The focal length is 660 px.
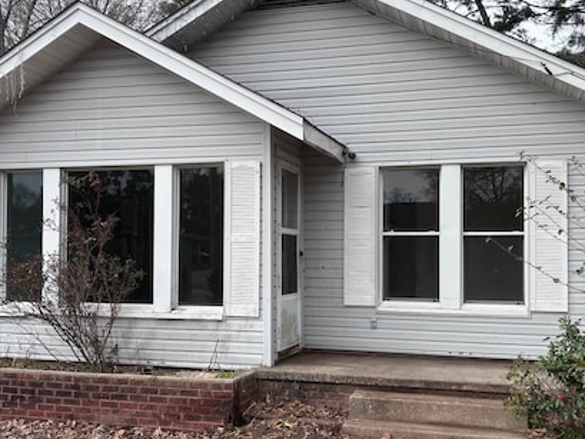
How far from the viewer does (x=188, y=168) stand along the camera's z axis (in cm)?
691

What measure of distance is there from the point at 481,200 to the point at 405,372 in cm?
222

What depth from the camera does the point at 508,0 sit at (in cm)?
1538

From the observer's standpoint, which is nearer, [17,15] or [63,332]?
[63,332]

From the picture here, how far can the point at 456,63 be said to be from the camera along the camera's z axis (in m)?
7.45

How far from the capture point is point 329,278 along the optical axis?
7.74m

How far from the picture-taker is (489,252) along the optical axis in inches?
289

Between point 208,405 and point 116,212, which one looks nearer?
point 208,405

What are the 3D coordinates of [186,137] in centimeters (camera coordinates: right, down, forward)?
(-108, -83, 679)

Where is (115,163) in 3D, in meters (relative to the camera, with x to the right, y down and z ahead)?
(-1.87, -0.59, 7.03)

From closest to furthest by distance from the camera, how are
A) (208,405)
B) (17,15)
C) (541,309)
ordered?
(208,405) < (541,309) < (17,15)

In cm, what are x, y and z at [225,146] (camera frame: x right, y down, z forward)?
(-67, -73, 668)

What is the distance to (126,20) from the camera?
63.7 feet

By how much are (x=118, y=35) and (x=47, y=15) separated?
532 inches

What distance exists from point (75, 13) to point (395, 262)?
4329mm

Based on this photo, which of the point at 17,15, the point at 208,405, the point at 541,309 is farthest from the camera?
the point at 17,15

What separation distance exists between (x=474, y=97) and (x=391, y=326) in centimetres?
275

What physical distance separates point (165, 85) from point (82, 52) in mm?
1011

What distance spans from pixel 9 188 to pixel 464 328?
5340mm

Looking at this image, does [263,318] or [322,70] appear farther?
[322,70]

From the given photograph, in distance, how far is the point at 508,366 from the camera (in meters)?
6.75

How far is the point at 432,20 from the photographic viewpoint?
23.4ft

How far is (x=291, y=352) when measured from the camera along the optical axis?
23.9ft
